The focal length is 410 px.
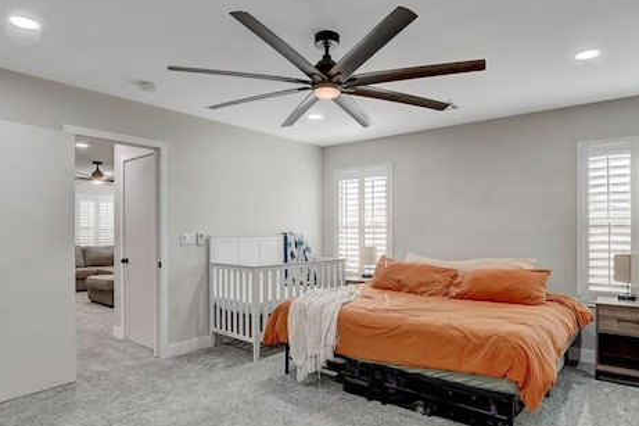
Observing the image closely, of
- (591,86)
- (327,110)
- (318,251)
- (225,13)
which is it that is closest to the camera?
(225,13)

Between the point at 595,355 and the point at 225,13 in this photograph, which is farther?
the point at 595,355

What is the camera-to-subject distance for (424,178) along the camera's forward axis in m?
5.31

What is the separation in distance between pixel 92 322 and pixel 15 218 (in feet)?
10.7

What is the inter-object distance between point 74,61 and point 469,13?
2.85 m

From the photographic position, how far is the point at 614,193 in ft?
12.9

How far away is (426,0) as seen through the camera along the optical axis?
7.83ft

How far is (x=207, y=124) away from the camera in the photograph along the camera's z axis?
4.89 m

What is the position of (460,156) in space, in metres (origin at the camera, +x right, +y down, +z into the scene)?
(1.72, -0.68, 5.03)

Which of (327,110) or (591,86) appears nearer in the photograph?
(591,86)

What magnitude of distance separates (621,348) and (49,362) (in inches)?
202

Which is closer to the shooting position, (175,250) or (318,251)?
(175,250)

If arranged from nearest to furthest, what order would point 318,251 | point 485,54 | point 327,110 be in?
point 485,54 < point 327,110 < point 318,251

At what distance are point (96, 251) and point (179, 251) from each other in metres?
6.01

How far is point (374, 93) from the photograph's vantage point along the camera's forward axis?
8.92 ft

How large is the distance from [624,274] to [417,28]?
2838 millimetres

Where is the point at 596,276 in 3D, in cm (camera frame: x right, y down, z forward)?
(276, 64, 399)

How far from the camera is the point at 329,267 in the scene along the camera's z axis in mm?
5281

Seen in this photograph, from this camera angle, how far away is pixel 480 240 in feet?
15.8

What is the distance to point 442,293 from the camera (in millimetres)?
4140

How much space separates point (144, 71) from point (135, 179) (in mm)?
1827

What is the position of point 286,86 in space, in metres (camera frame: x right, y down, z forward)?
(-0.29, -1.10, 3.75)

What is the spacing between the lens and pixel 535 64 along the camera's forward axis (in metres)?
3.23
